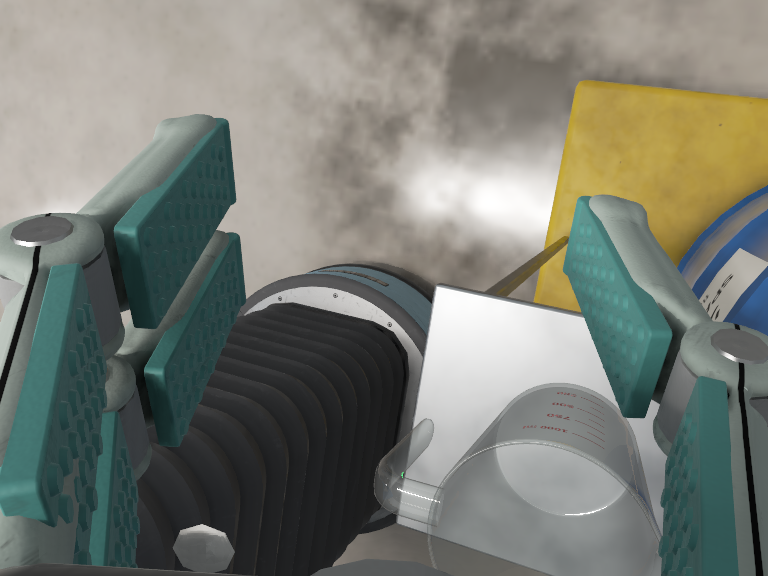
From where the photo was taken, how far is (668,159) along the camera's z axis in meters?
1.09

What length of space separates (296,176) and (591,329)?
1.38m

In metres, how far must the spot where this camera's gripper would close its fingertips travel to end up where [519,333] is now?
0.36

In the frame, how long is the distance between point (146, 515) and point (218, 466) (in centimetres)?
10.4

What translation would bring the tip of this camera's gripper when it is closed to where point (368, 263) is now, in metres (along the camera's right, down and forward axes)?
(-0.037, -0.047, 1.297)

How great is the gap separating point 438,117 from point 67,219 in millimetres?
1294

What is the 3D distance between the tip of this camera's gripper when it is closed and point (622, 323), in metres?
0.04

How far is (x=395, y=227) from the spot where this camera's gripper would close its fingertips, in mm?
1271

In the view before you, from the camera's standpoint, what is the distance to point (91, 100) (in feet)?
5.31

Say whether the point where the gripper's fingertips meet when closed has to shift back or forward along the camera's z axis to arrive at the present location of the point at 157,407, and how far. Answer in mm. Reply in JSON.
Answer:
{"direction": "back", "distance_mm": 20}

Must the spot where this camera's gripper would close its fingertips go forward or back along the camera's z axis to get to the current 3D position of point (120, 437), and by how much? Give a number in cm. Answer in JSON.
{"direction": "back", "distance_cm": 3.3}

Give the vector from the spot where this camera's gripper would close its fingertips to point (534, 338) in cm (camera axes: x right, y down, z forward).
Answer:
(10.4, 4.2, 34.4)

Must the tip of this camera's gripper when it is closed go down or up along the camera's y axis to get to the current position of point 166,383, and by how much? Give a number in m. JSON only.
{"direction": "down", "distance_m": 0.021}

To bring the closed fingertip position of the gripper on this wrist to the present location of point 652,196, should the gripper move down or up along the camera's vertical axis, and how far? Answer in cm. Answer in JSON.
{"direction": "up", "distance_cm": 14.6}

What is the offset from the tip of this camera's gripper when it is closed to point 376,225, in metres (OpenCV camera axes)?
(-0.019, -0.126, 1.279)

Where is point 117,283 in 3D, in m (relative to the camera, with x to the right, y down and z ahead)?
(-0.042, -0.001, 0.105)

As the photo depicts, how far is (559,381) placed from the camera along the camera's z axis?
475mm

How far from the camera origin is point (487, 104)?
4.262ft

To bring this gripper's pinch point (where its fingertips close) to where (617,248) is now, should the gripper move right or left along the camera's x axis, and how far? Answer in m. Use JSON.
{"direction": "right", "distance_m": 0.039}

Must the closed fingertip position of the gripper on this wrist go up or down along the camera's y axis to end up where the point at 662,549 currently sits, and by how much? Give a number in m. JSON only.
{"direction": "down", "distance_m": 0.039}
